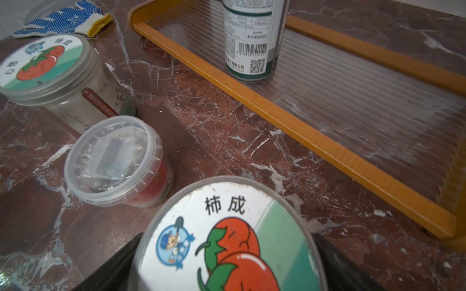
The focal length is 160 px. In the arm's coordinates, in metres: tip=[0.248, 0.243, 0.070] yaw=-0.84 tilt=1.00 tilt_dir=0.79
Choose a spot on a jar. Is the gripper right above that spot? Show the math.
Jar: at (277, 226)
Going straight down, the gripper lands at: (228, 239)
Error right in the picture ~ 0.024 m
Error up in the picture ~ 0.004 m
Picture right, in the arm's axes = (cos(yaw), sin(yaw)) = (cos(-0.84), sin(-0.84)) = (0.667, -0.745)
Picture up, in the arm's axes = (-sin(yaw), cos(yaw)) = (0.745, 0.667)
Move = error right * picture right + error up * picture up = 0.024 * (0.667, -0.745) + 0.004 * (0.745, 0.667) = (0.019, -0.015) m
New position = tip + move = (0.248, 0.243) + (0.019, -0.015) = (0.267, 0.228) m
Length of the move = sqrt(0.019**2 + (-0.015)**2) = 0.024 m
Lined up (within 0.02 m)? 0.024 >= 0.02, so no
